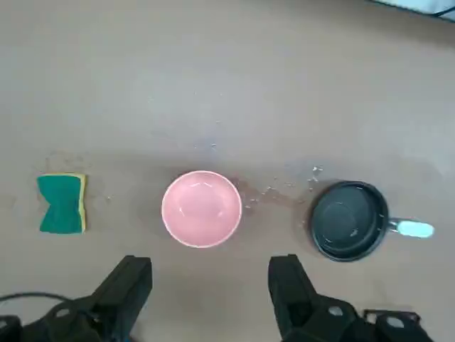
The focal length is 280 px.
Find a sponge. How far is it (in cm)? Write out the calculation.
Location: (62, 189)
Edge pixels: (61, 173), (61, 233)
Size in pixels = 233 - 173 = 60 px
Real size: about 10.5 cm
Distance = focal length * real size / size in pixels = 280 * 10.5 / 60 = 49.0 cm
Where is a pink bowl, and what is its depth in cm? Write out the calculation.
Location: (201, 206)
Edge pixels: (161, 209), (241, 209)
Size in pixels = 241 - 161 = 80 px
Real size: about 13.6 cm
Distance = focal length * real size / size in pixels = 280 * 13.6 / 80 = 47.6 cm
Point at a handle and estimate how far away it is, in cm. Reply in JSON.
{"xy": [419, 229], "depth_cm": 53.3}
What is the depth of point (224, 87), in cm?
48.9
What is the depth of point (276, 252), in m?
0.553
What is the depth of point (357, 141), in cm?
53.4
